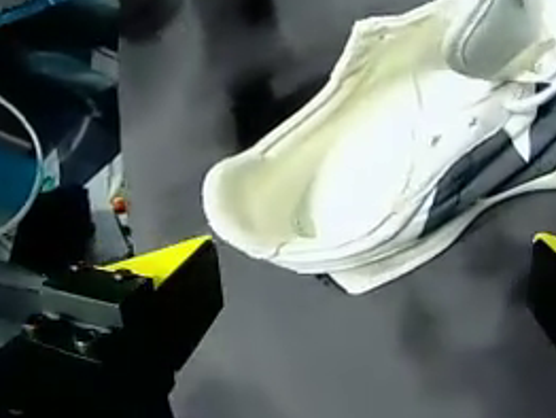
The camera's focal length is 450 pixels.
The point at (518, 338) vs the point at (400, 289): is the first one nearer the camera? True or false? True
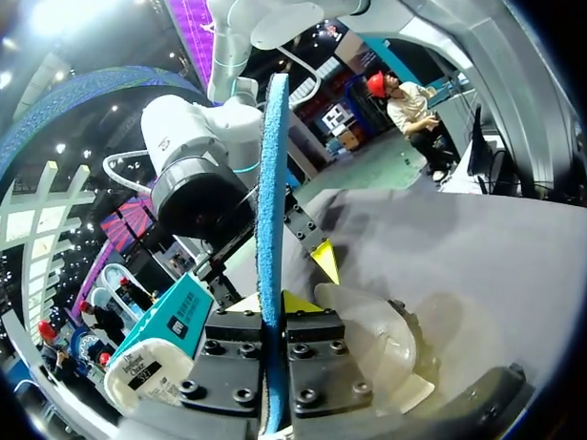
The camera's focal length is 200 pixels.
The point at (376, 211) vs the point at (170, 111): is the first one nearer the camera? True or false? False
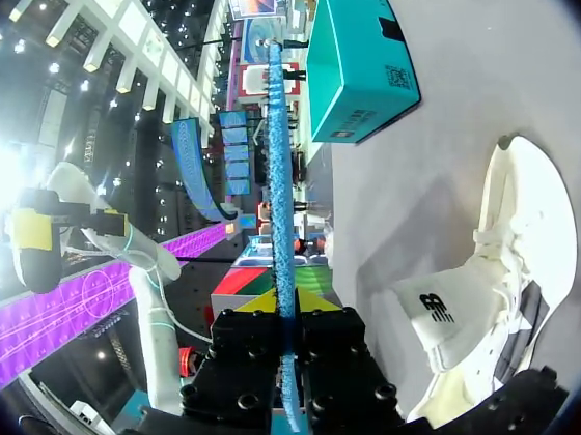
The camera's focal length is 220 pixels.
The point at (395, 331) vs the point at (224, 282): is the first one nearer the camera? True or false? True
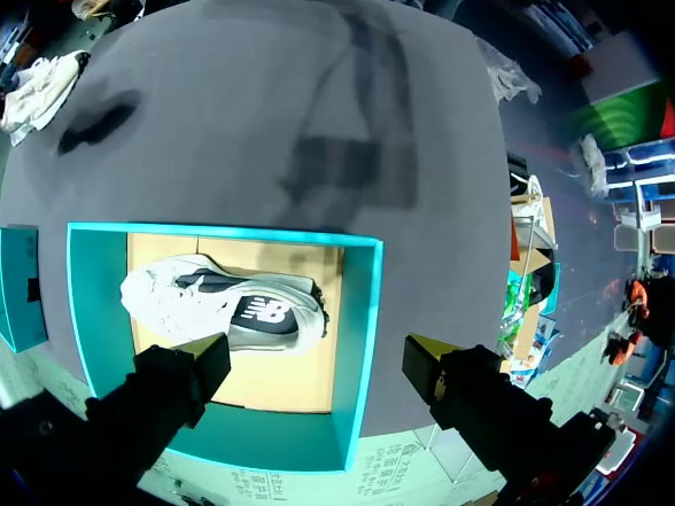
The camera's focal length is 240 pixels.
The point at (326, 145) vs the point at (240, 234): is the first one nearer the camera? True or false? False
